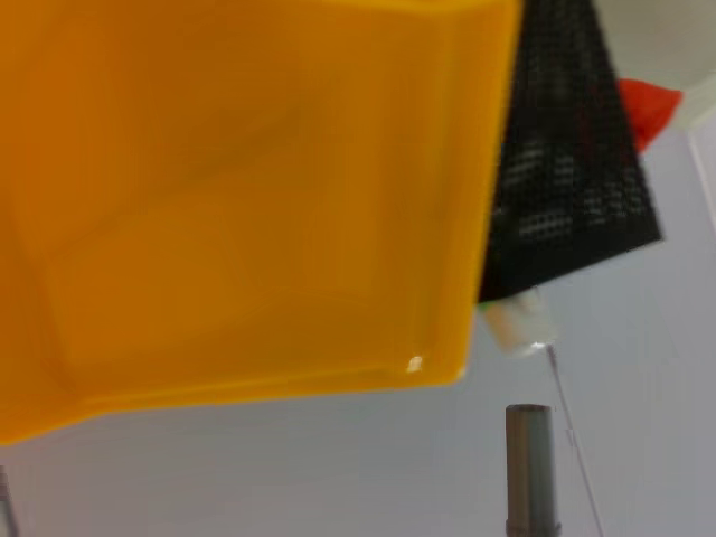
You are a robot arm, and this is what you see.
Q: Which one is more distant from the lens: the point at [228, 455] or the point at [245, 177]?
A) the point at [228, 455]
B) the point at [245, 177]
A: A
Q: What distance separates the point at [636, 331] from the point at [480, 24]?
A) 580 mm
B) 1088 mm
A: A
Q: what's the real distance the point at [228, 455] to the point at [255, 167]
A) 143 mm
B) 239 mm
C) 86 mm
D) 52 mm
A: B
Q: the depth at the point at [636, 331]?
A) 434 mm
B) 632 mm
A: B
